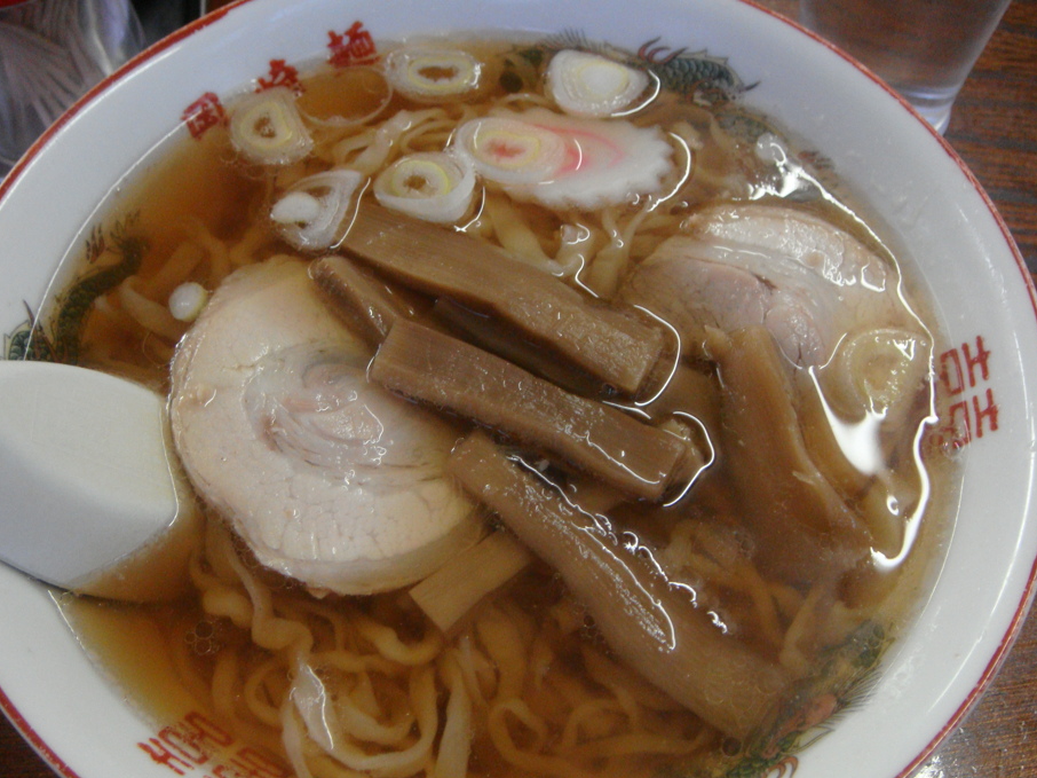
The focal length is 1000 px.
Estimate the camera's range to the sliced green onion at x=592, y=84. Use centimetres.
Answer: Somewhere near 20.4 cm.
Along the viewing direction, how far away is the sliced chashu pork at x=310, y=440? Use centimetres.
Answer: Looks like 17.5 cm.
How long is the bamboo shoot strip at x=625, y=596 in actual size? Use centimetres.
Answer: 6.5 cm or so.
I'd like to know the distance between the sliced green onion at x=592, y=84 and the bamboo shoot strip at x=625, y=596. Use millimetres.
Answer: It's about 107 mm.
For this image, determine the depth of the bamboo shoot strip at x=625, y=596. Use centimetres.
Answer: 16.0 cm, roughly.
